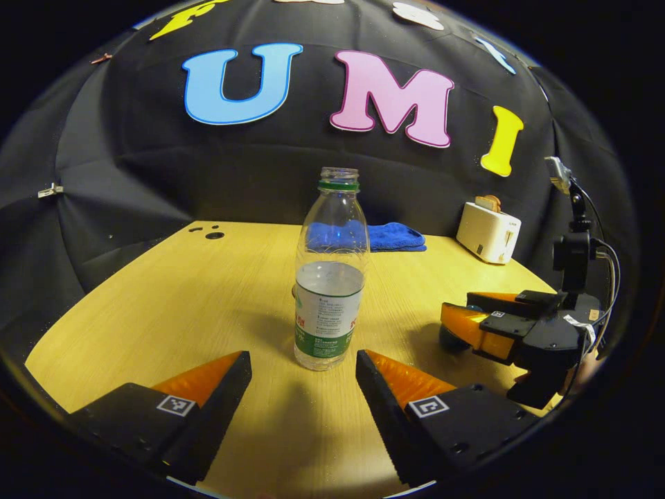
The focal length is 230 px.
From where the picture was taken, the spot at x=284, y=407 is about 171 mm away.
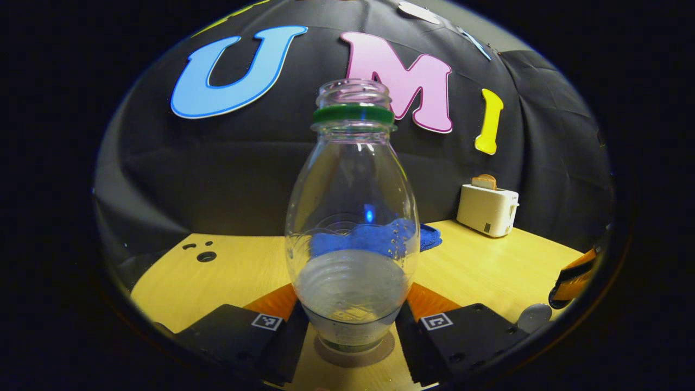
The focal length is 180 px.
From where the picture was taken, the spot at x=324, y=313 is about 74 mm away.
